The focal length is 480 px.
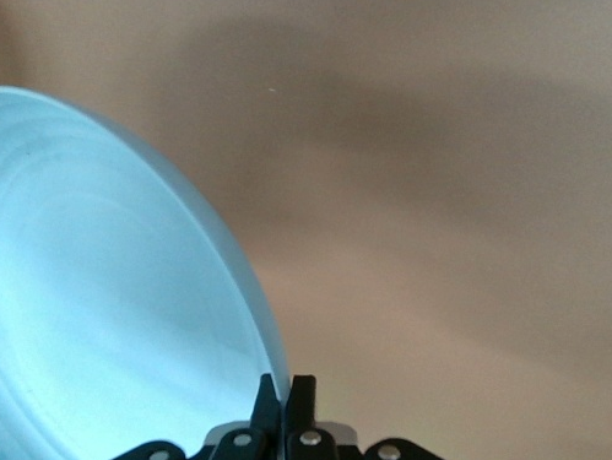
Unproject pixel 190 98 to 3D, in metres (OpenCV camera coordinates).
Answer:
(-0.089, -0.102, 0.368)

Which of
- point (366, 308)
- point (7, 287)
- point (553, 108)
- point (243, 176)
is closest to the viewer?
point (7, 287)

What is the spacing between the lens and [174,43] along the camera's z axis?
1.135ft

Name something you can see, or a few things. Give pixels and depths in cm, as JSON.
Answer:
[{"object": "blue plate", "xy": [86, 308], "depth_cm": 21.4}]

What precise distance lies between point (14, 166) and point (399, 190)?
23.3cm

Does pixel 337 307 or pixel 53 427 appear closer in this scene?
pixel 53 427

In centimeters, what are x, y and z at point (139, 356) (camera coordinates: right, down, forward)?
(-7.3, 5.5, 21.1)

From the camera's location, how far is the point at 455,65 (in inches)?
10.81

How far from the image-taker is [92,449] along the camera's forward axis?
0.763 feet

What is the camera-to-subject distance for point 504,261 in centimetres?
33.2

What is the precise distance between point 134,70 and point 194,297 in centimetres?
26.3

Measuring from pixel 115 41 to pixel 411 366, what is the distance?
36.9 cm

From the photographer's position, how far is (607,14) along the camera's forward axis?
23.2 cm

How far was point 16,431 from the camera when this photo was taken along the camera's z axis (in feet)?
0.778

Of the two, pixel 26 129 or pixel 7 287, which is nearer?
pixel 26 129

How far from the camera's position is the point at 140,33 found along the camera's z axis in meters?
0.354

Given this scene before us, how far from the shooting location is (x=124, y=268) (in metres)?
0.195
